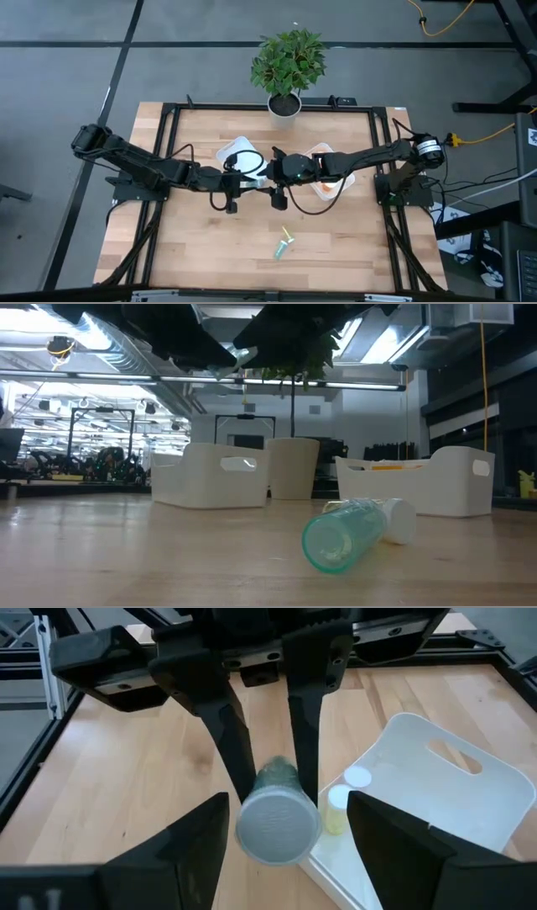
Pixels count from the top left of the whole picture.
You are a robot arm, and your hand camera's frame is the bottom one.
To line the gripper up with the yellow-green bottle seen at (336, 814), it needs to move two inches right.
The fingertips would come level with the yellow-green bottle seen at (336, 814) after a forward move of five inches.
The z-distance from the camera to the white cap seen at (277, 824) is three inches.
